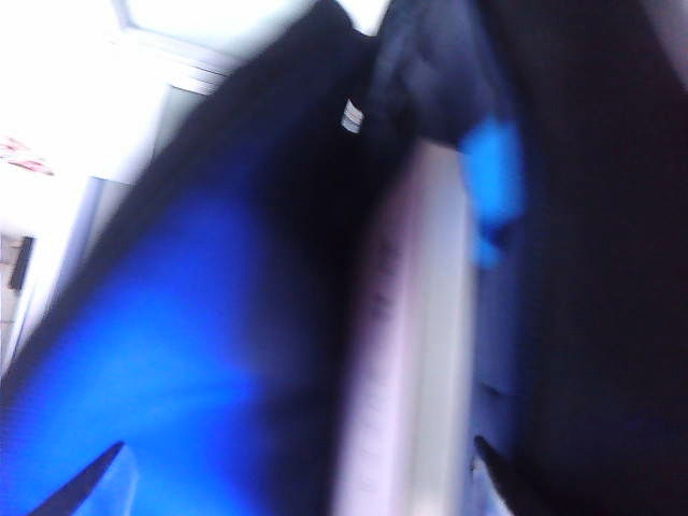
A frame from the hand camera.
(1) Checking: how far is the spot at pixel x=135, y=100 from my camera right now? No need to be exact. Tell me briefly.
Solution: Around 73 centimeters.
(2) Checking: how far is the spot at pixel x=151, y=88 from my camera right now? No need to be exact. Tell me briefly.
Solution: Around 74 centimeters.
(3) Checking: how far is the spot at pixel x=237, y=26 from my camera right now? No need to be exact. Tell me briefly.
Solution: Around 68 centimeters.
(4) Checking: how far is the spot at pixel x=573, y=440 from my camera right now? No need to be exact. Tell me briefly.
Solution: Around 9 centimeters.
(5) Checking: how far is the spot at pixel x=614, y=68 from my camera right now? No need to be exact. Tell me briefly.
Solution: Around 11 centimeters.
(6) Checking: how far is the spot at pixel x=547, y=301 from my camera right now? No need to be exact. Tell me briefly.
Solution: Around 10 centimeters.
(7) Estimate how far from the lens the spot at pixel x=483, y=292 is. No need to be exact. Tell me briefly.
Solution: The depth is 11 centimeters.
